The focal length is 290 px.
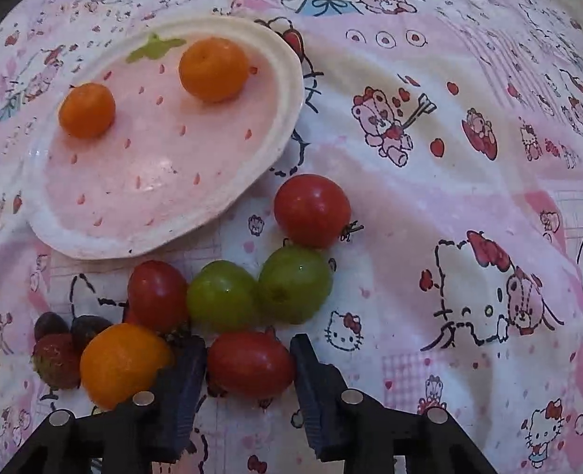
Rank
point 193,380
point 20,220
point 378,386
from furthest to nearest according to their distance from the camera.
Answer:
point 20,220, point 378,386, point 193,380

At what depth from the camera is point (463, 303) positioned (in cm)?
10.5

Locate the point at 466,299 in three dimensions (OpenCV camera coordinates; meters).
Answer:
(0.075, 0.024, 0.105)

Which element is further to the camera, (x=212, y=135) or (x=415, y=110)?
(x=212, y=135)

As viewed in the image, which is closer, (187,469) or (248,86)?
(187,469)

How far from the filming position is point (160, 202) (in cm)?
15.0

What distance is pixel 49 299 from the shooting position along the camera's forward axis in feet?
0.432

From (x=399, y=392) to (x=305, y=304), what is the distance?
5.7 centimetres

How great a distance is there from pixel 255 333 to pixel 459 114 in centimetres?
16.4

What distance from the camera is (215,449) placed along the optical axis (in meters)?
0.095

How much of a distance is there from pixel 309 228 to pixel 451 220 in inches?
2.62

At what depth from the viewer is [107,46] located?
0.186 m

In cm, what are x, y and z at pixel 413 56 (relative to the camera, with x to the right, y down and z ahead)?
(8.4, -11.9, 15.2)

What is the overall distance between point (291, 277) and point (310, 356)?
3.1cm

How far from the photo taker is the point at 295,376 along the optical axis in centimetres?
10.3

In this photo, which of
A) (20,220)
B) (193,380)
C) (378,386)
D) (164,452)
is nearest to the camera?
(164,452)

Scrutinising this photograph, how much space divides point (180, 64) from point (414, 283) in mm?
176

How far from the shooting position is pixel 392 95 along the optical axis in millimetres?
147

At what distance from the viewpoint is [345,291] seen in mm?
127

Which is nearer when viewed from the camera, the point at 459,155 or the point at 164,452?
the point at 164,452

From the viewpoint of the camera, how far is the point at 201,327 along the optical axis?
0.119 metres

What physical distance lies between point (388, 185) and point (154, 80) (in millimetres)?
186

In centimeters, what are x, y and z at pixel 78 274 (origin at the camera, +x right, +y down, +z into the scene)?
(-12.3, 1.9, 13.5)
